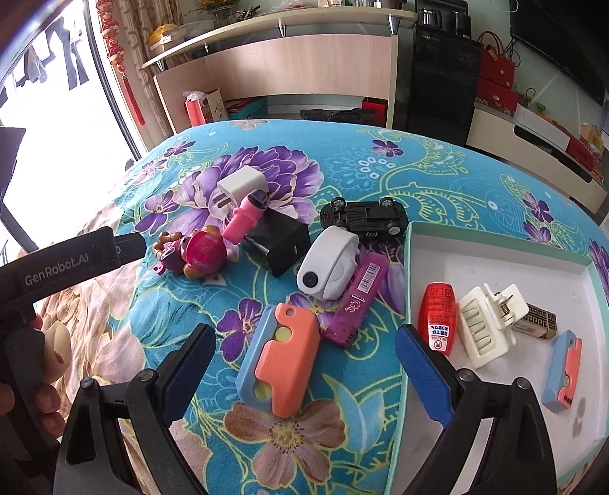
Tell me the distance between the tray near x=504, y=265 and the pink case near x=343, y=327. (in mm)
174 mm
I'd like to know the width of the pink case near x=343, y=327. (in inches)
0.8 in
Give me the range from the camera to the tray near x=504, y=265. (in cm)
16.4 cm
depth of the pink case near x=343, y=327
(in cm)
14.6 cm
